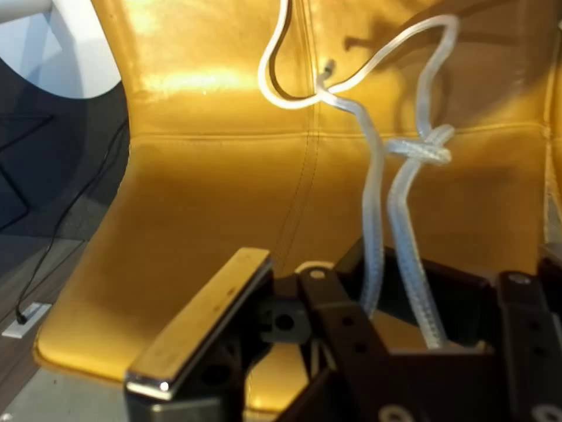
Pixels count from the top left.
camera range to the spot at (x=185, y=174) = 45.9 cm
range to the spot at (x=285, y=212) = 39.7 cm
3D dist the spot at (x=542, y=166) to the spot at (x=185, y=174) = 33.4 cm
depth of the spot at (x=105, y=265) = 38.8 cm
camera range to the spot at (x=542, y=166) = 34.1 cm
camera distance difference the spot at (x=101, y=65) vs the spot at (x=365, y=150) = 90.6 cm
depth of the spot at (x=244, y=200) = 42.0 cm
